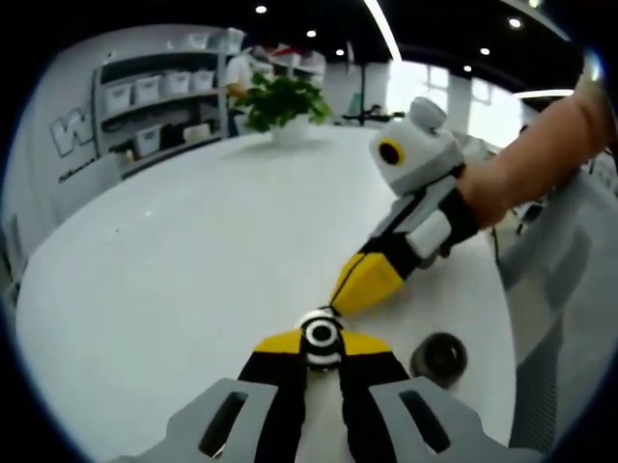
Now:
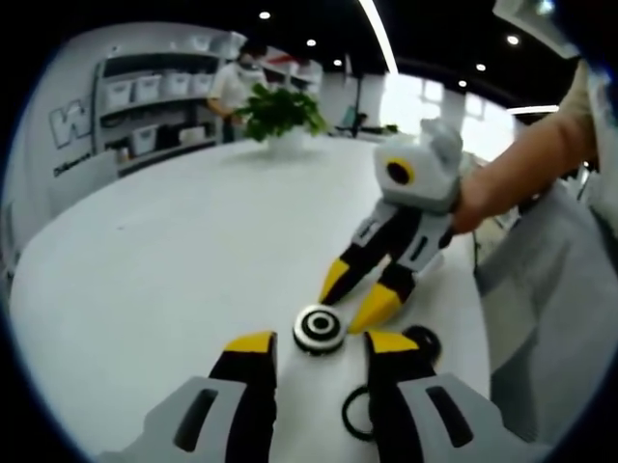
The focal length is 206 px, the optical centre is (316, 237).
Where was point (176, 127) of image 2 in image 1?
[180, 126]
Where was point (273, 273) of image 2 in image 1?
[272, 271]
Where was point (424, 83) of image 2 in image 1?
[429, 69]
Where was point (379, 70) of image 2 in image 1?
[382, 58]
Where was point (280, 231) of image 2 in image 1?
[282, 223]
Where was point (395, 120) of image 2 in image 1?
[402, 107]
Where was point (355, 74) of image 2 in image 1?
[358, 63]
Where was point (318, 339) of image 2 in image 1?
[319, 353]
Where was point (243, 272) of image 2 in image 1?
[239, 271]
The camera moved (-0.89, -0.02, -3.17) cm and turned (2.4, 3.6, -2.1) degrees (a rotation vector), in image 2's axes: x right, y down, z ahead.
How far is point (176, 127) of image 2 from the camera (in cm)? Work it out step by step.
Match in image 1: (180, 126)
Lens distortion: too large to triangulate
Estimated depth ≈ 148.5 cm
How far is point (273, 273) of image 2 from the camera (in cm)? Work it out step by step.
Match in image 1: (272, 271)
Lens distortion: small
Corrected for the turn = (272, 271) rotated by (-2.4, -3.6, 2.1) degrees = (256, 279)
Parallax in x = 256 - 273 = -17 px
Pixels from centre = 256 - 316 = -60 px
Depth = (focal length * move right - pixels from centre * move ahead) / parallax = (206 * (-0.89) - (-60) * (-3.17)) / (-17) = (-183.34 - 190.2) / (-17) = -373.54 / (-17) = 22.0 cm
